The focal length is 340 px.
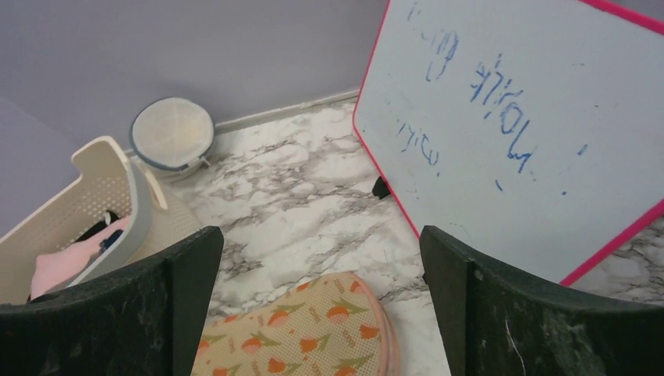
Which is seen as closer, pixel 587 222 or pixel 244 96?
pixel 587 222

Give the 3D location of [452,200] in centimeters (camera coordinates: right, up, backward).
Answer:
(13.3, -1.1, -38.4)

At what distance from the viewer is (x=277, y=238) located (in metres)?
0.56

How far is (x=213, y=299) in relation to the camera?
1.767 ft

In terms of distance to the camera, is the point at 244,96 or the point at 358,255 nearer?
the point at 358,255

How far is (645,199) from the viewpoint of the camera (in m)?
0.22

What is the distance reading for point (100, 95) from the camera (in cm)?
73.1

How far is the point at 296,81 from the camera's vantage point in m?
0.69

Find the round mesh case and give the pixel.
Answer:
(171, 133)

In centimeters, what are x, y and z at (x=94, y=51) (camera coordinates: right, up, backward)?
(-45.7, 26.5, -63.8)

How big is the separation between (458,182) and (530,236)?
0.10 m

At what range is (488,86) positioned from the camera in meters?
0.33

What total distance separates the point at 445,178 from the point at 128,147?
826 mm

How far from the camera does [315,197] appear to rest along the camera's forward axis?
0.58m

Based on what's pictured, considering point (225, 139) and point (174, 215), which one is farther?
point (225, 139)

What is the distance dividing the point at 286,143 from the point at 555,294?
0.63 meters

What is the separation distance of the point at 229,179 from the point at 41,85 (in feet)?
1.52

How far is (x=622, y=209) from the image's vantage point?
0.750 ft
